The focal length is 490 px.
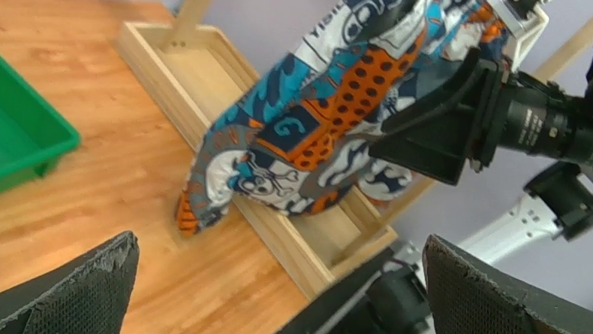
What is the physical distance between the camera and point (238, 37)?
3.524 ft

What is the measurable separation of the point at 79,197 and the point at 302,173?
0.286 metres

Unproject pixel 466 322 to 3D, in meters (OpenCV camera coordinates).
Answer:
(0.039, 0.035, 0.111)

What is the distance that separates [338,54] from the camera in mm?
492

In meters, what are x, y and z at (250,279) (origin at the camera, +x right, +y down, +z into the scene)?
(-0.066, 0.159, 0.683)

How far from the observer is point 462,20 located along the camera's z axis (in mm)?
557

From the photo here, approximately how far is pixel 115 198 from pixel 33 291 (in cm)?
58.2

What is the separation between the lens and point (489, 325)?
0.099 metres

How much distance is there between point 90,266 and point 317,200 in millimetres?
630

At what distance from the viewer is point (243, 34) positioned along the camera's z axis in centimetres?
106.6

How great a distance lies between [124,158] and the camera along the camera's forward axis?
70.0 centimetres

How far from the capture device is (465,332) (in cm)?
11.1

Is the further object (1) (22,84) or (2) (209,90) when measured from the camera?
(2) (209,90)

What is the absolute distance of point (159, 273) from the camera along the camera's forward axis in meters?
0.603

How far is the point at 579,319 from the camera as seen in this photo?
3.37 inches

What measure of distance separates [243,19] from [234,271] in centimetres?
60.2

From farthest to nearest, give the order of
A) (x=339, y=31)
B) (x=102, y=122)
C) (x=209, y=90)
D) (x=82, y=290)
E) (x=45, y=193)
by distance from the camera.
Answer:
(x=209, y=90)
(x=102, y=122)
(x=45, y=193)
(x=339, y=31)
(x=82, y=290)

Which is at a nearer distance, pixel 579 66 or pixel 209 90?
pixel 579 66

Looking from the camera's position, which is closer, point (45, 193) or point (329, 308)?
point (45, 193)

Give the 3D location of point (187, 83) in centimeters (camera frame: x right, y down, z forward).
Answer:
(-20.5, -15.5, 91.0)

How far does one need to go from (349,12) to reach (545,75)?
276 mm

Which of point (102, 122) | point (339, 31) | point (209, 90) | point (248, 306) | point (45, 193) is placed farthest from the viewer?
point (209, 90)

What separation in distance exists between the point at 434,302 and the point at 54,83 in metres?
0.730
